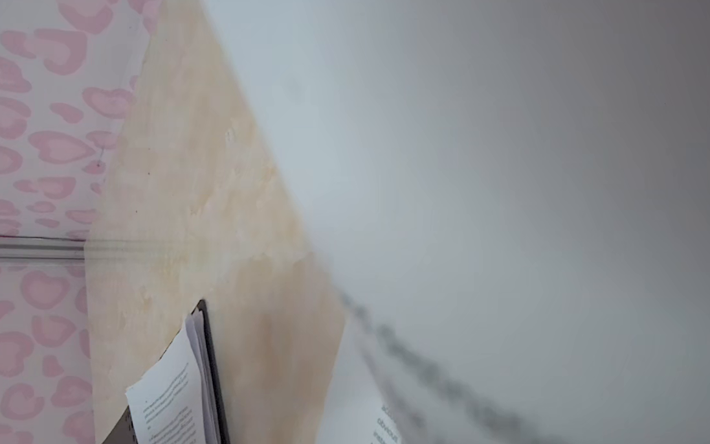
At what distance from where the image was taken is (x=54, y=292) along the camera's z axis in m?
0.863

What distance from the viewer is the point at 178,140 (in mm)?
414

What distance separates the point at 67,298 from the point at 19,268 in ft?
0.295

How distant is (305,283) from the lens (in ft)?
0.757

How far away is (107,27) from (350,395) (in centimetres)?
50.5

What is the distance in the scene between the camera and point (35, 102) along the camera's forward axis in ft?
1.956

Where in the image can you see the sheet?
[581,216]

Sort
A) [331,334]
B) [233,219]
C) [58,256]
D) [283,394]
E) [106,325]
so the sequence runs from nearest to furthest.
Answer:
[331,334] → [283,394] → [233,219] → [106,325] → [58,256]

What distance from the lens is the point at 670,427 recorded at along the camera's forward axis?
0.302ft

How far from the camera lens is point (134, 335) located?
522 mm

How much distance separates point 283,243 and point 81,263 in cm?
82.5

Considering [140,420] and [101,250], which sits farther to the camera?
[101,250]

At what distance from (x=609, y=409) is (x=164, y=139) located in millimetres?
439

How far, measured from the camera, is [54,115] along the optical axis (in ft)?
2.035

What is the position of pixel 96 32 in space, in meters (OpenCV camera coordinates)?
(-0.282, -0.192, 0.531)

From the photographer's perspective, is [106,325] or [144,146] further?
[106,325]

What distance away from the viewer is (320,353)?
216mm

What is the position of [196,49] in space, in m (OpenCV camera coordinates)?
(-0.126, -0.129, 0.383)
